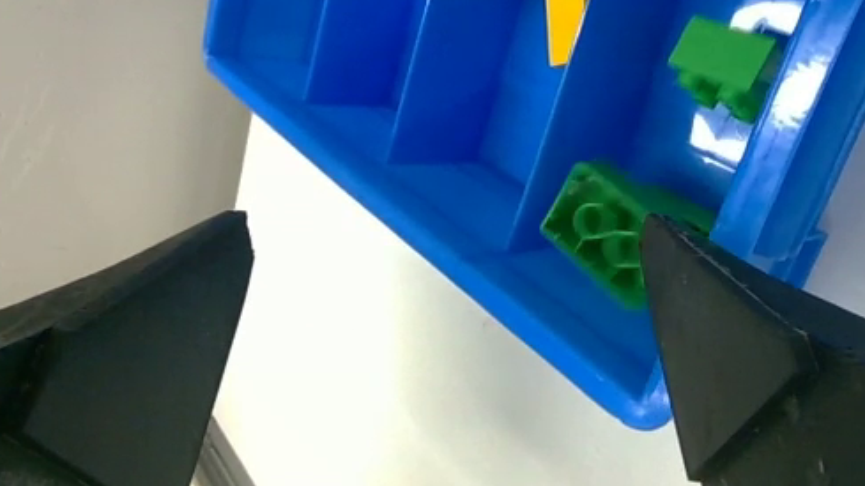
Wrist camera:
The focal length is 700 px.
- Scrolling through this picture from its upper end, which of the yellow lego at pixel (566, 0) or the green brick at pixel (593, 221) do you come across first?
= the yellow lego
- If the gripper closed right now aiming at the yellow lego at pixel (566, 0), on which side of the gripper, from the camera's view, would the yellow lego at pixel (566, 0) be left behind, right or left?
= right
